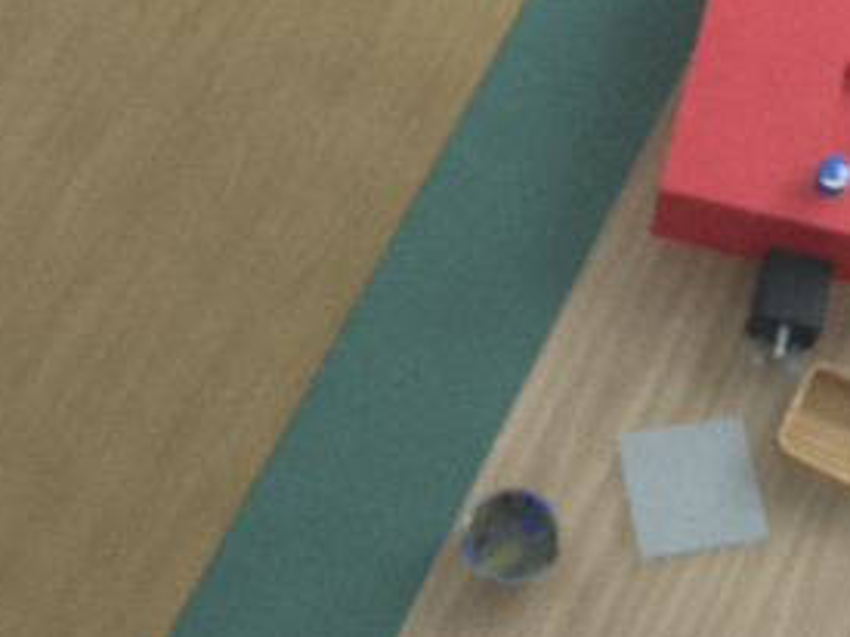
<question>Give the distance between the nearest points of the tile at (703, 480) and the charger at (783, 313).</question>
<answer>3.1 cm</answer>
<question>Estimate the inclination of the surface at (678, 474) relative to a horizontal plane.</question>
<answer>0 deg</answer>
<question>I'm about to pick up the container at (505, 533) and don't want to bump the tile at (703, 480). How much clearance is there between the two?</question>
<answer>4.4 cm</answer>
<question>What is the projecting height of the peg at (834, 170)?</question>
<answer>1.3 cm</answer>
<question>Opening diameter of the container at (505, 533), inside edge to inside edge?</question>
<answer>4.8 cm</answer>
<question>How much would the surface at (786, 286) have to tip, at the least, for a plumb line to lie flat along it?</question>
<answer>89 deg</answer>
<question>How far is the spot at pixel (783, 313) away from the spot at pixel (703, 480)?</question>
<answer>10.5 cm</answer>
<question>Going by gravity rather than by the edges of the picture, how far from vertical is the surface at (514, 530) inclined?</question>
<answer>90 deg</answer>
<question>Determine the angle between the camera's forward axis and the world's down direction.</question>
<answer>23 deg</answer>
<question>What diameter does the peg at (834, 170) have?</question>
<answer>2.0 cm</answer>
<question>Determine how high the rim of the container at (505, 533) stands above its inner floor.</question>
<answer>2.1 cm</answer>
